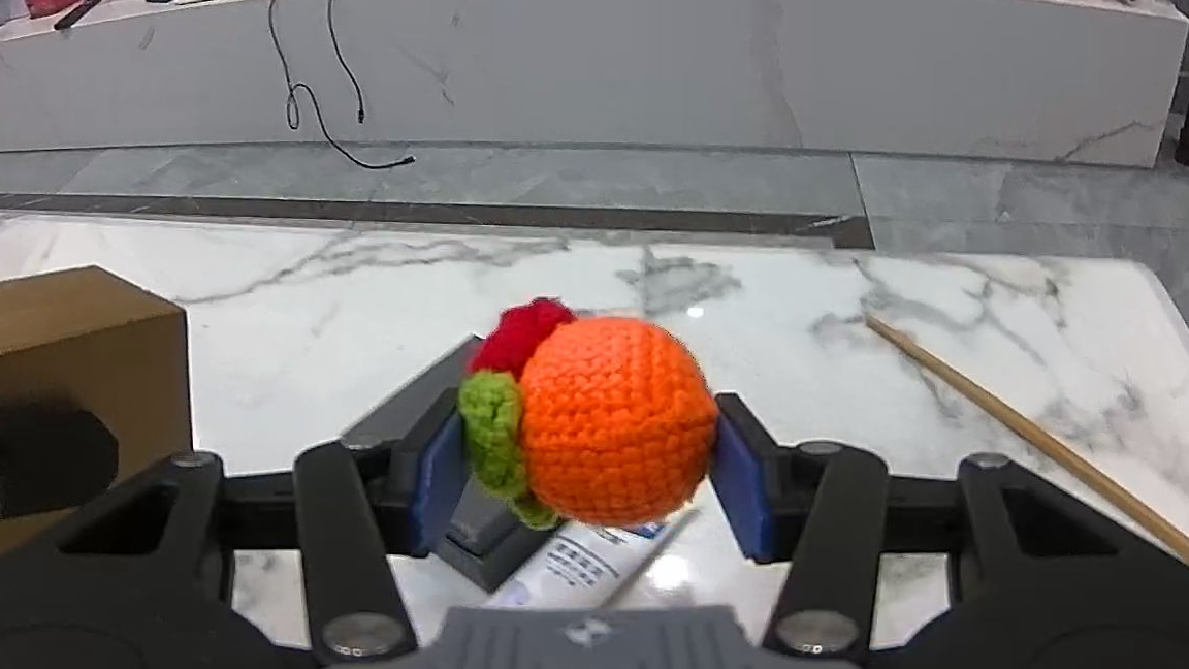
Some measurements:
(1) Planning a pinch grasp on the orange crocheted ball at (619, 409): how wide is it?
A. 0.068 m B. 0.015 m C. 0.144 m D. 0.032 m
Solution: D.
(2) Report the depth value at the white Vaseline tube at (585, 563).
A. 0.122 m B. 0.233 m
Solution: B.
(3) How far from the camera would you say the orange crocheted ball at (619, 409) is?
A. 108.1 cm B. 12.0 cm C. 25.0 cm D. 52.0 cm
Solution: B.
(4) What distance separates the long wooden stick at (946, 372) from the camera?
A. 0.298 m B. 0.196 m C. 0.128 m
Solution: A.
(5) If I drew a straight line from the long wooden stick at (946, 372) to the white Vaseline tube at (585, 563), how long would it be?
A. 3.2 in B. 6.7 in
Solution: B.
